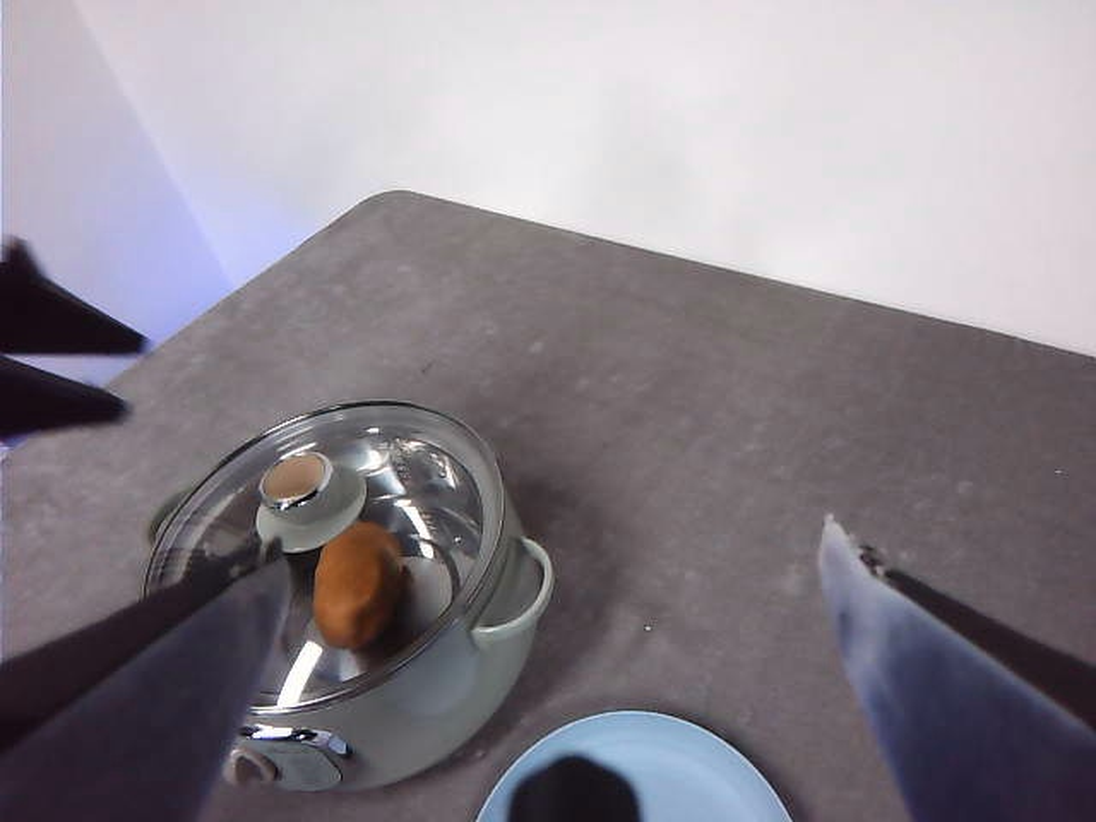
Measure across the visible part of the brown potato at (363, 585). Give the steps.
True span ≈ 5.8 cm
Endpoints: (315, 585), (401, 585)
Span in pixels = 401 - 315 = 86 px
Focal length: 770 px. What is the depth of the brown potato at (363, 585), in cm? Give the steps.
Distance from the camera = focal length × true span / span in pixels = 770 × 5.8 / 86 = 51.9 cm
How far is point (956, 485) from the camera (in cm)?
62.0
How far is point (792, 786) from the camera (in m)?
0.485
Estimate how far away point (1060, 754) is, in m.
0.080
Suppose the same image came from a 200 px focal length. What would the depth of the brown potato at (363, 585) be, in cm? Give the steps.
Distance from the camera = focal length × true span / span in pixels = 200 × 5.8 / 86 = 13.5 cm
